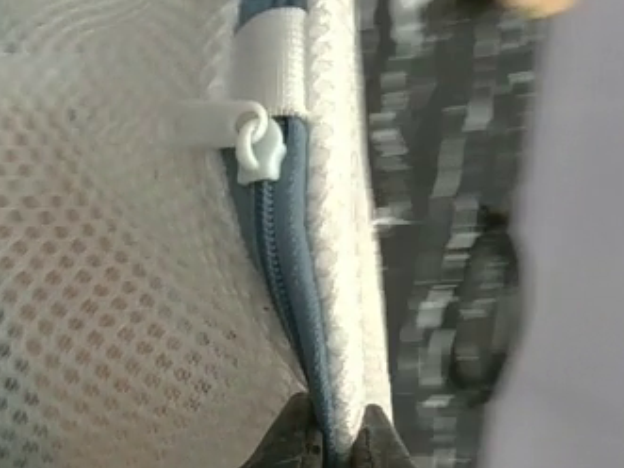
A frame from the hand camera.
Out of the spot at (391, 319) and the spot at (16, 157), which one is the farther away?
A. the spot at (16, 157) B. the spot at (391, 319)
-> B.
Out of the spot at (193, 284) and the spot at (606, 151), which one is the farther away?
A. the spot at (606, 151) B. the spot at (193, 284)
-> A.
Out of the spot at (440, 123) and the spot at (136, 427), which one is the farther away?
A. the spot at (136, 427) B. the spot at (440, 123)
-> B.
What distance is there between the spot at (440, 123) and the spot at (193, 284)?
A. 30.3cm B. 44.3cm
-> B.
Range to the spot at (419, 182)?
A. 54.1cm B. 109.1cm C. 13.3cm D. 26.8cm
-> A.
How distant is the spot at (16, 157) from the spot at (391, 319)?
A. 37.1cm B. 22.2cm
-> A.
